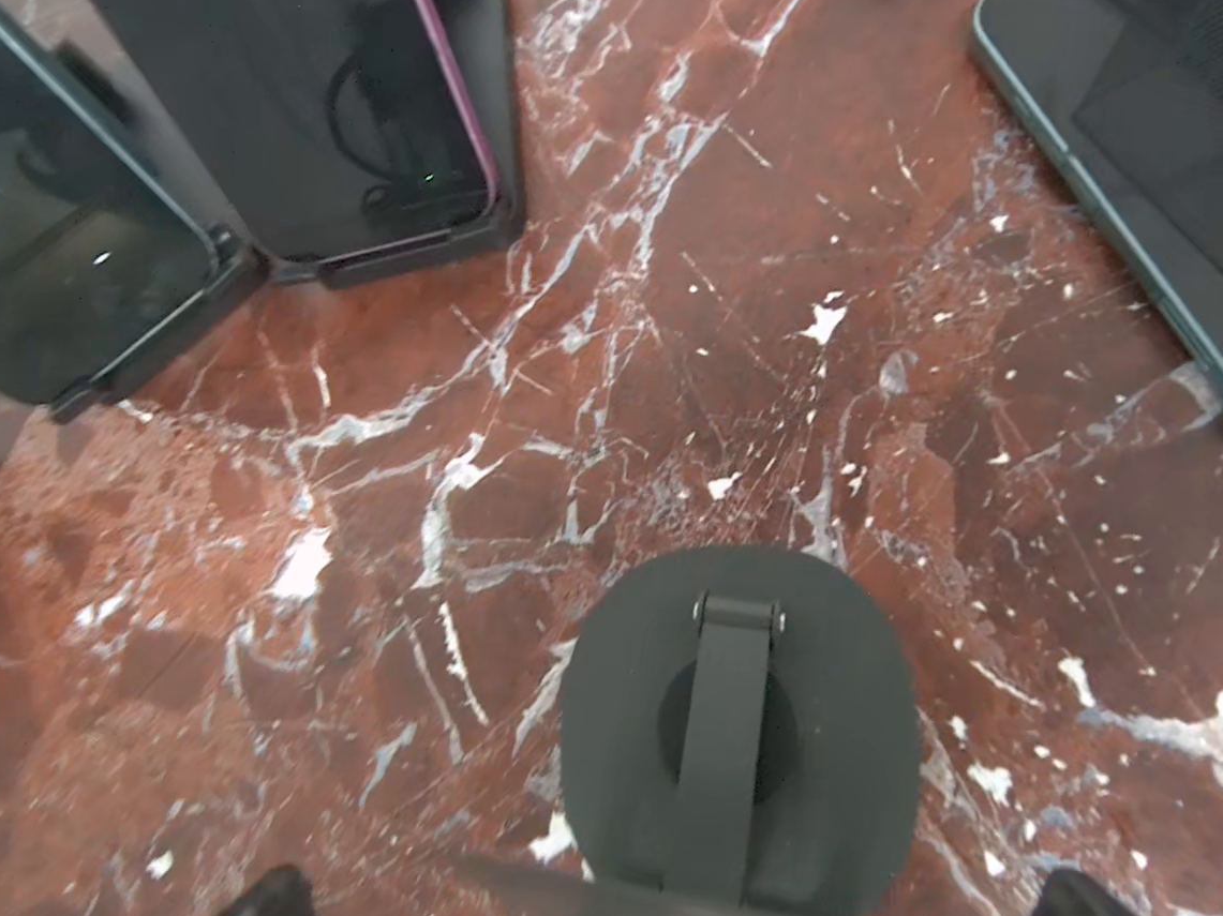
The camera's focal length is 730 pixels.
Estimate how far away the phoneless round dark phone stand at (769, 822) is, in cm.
16.2
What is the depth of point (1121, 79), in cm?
18.8
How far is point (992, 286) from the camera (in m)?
0.188
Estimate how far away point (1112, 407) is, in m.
0.174
